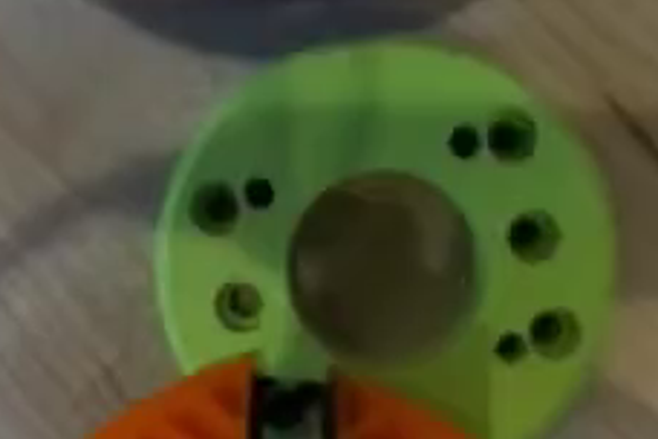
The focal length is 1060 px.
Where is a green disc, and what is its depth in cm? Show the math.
Location: (388, 235)
Edges: (178, 172), (610, 287)
Size in the image = sqrt((610 - 178)^2 + (287 - 172)^2) = 447 px
Real size ≈ 8.5 cm
Distance = focal length * real size / size in the image = 1060 * 8.5 / 447 = 20.2 cm
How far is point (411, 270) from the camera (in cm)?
21.4
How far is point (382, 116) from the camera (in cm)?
19.7
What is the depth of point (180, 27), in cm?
21.4
